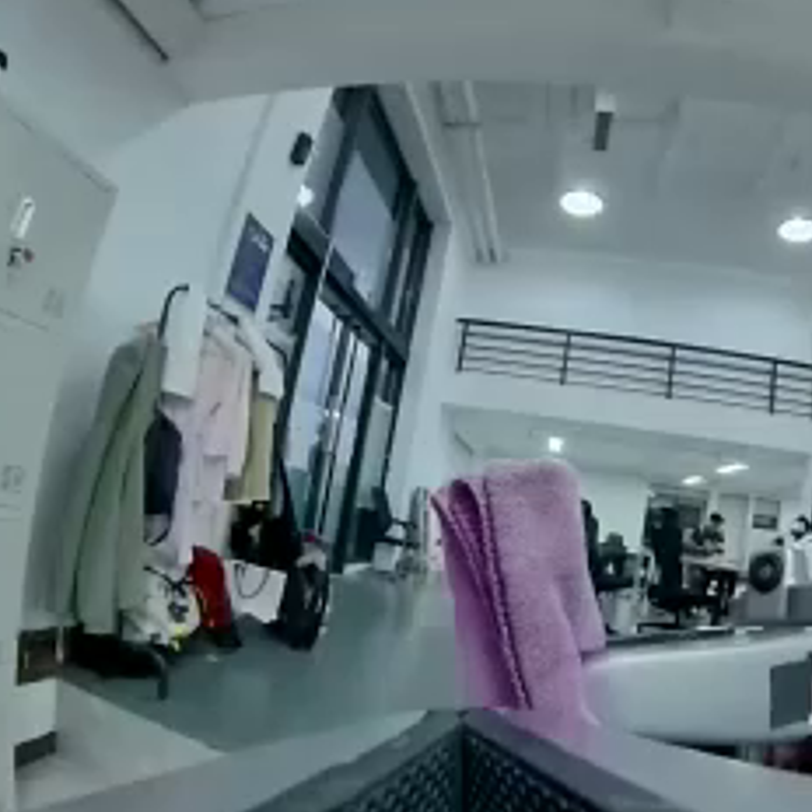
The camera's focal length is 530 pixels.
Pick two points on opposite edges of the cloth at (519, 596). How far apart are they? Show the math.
Real size ~ 4.2 cm
Edges: (456, 608), (590, 583)
Size in pixels = sqrt((590 - 456)**2 + (608 - 583)**2) = 136 px
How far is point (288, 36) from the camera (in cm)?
169.4
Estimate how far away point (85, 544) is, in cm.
156.7
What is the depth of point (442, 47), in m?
1.618
